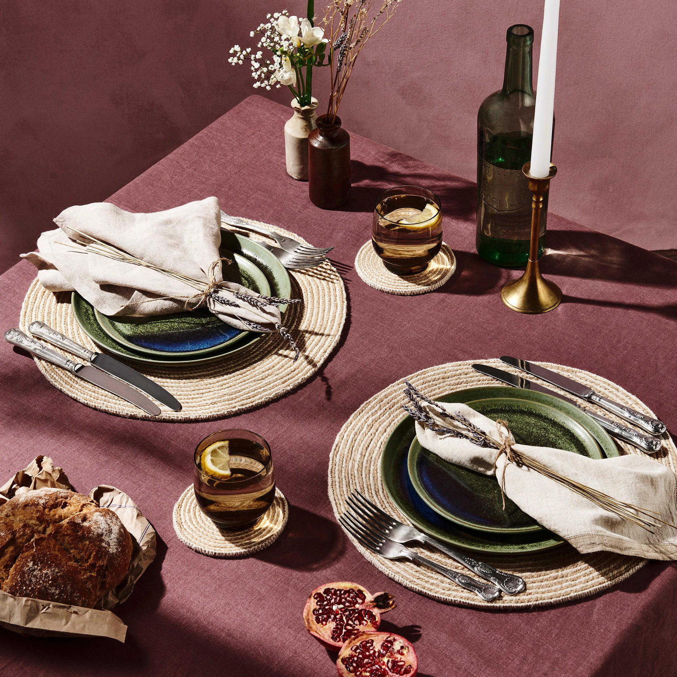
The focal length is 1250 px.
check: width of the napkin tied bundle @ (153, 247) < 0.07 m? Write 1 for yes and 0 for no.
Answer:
0
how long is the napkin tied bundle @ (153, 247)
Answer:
Approximately 0.31 m
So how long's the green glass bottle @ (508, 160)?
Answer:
Approximately 0.29 m
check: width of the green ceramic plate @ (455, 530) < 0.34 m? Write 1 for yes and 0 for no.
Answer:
1
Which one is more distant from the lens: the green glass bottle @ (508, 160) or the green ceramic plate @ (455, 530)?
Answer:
The green glass bottle
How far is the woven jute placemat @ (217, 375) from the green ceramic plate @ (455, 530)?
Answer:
Approximately 0.35 m
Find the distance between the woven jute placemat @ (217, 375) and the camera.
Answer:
Approximately 1.45 m
